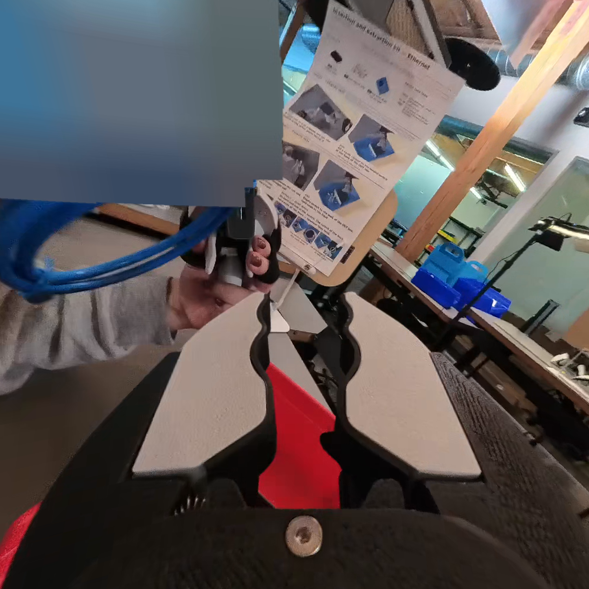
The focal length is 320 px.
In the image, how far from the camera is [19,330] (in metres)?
0.307

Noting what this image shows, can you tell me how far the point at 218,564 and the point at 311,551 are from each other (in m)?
0.015

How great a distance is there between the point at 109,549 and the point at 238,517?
0.069 feet

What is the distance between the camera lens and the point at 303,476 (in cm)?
41.6

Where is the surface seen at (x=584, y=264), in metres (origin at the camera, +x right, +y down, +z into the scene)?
(2.865, -0.278, 3.045)

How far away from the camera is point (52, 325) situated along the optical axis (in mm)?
316

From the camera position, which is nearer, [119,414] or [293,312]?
[119,414]

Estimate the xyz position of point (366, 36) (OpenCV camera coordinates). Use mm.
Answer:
(131, -460, 600)

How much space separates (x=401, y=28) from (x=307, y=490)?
781 mm

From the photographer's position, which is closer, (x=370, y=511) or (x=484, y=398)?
(x=370, y=511)

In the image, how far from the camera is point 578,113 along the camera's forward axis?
126.57 inches

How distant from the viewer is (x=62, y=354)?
325 mm

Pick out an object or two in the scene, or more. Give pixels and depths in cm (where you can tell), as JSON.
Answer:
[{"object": "blue cable coil", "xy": [52, 257]}, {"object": "printed instruction sheet", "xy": [358, 143], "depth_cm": 65.1}, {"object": "red bin", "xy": [297, 449], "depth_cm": 43.5}, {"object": "grey sleeve", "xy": [31, 338], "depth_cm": 31.0}]

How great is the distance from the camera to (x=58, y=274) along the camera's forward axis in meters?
0.163

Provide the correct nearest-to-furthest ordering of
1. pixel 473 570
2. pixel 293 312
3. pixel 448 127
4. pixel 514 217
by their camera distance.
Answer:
1. pixel 473 570
2. pixel 293 312
3. pixel 514 217
4. pixel 448 127

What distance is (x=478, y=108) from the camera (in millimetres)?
4094

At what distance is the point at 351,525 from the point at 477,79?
8.301 feet

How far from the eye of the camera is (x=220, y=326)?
0.106 meters
